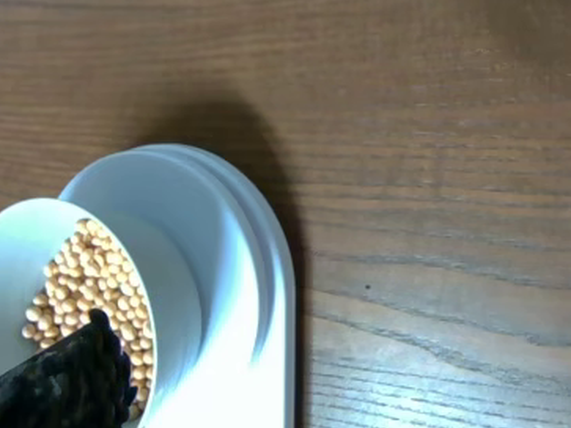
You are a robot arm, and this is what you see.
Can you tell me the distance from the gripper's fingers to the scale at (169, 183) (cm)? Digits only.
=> 18.3
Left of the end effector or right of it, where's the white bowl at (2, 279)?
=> left
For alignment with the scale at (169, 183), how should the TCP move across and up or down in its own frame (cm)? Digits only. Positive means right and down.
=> (-9.4, 4.1)
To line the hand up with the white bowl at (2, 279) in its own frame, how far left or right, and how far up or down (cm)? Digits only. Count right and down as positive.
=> (-17.4, 8.2)
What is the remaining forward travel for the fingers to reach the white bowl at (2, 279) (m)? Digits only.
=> 0.128
